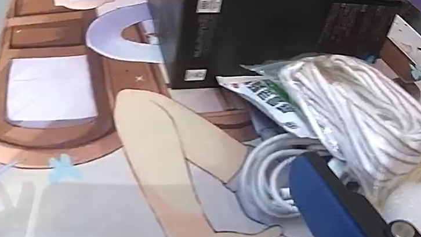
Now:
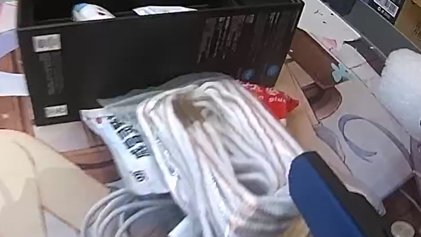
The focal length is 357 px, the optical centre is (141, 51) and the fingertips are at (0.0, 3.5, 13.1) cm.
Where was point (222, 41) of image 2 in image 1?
[340, 26]
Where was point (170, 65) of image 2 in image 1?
[298, 42]
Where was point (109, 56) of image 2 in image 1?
[253, 26]
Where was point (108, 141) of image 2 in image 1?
[251, 101]
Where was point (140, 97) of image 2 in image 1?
[277, 64]
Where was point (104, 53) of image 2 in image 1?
[250, 22]
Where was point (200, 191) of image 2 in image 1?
[354, 131]
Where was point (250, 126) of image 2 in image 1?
[379, 89]
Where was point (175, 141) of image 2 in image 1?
[325, 94]
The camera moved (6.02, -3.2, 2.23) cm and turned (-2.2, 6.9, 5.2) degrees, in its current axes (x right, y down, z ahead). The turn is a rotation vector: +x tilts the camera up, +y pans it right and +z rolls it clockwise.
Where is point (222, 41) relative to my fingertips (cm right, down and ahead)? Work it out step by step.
Match in image 1: (340, 26)
Lens distortion: too large to triangulate
Depth by eye ≈ 21.4 cm
Right of the camera = (x − centre x) × depth ÷ focal length = (222 − 141) × 21.4 ÷ 357 = 4.9 cm
Down from the camera = (y − centre y) × depth ÷ focal length = (41 − 51) × 21.4 ÷ 357 = -0.6 cm
Offset = (right, down, depth) − fingertips = (4.9, -0.6, 21.4) − (0.0, 3.5, 13.1) = (4.9, -4.1, 8.3) cm
Between the fingers? no
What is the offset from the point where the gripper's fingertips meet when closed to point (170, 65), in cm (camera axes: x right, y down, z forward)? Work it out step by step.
Match in image 1: (298, 42)
Lens distortion: too large to triangulate
Depth by eye ≈ 21.5 cm
Right of the camera = (x − centre x) × depth ÷ focal length = (170 − 141) × 21.5 ÷ 357 = 1.7 cm
Down from the camera = (y − centre y) × depth ÷ focal length = (65 − 51) × 21.5 ÷ 357 = 0.8 cm
Offset = (right, down, depth) − fingertips = (1.7, 0.8, 21.5) − (0.0, 3.5, 13.1) = (1.7, -2.7, 8.4) cm
Between the fingers? no
